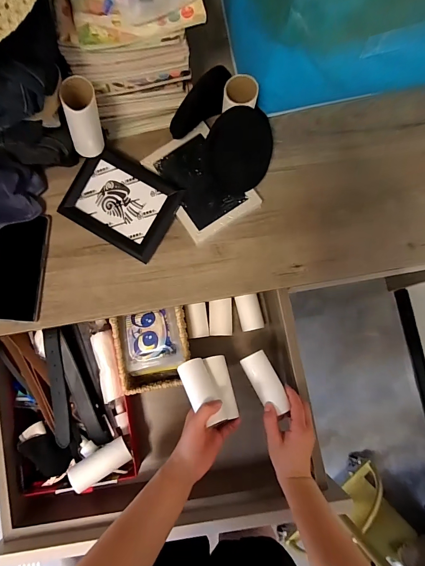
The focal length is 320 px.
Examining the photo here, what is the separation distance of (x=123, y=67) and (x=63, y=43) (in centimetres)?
7.0

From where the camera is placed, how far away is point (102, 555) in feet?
1.002

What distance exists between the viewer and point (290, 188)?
50.8 cm

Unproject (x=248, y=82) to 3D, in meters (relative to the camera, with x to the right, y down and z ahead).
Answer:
(0.041, -0.243, 0.425)

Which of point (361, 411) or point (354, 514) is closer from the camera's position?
point (354, 514)

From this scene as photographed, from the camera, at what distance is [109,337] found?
1.774ft

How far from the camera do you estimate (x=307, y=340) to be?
3.910 feet

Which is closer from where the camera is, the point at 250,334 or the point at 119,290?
the point at 119,290

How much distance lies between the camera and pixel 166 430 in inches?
22.96

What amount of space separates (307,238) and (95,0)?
389 mm

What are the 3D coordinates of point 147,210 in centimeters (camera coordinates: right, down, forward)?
(-9.7, -10.2, 47.3)

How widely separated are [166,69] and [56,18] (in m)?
0.133

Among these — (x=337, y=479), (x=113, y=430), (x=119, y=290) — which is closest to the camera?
(x=119, y=290)

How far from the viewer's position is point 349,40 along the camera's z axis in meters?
0.426

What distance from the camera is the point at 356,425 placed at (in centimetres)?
112.2

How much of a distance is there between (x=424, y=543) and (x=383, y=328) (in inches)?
24.88

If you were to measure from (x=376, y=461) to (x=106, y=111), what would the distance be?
4.205ft

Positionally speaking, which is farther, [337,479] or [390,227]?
[337,479]

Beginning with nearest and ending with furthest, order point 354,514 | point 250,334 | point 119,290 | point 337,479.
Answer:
1. point 119,290
2. point 250,334
3. point 354,514
4. point 337,479

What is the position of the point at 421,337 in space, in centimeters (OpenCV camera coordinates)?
(68.3, 18.9, 111.9)

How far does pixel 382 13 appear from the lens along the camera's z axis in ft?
1.299

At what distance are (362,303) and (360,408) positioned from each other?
36.7 centimetres

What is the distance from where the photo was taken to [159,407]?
59.1cm
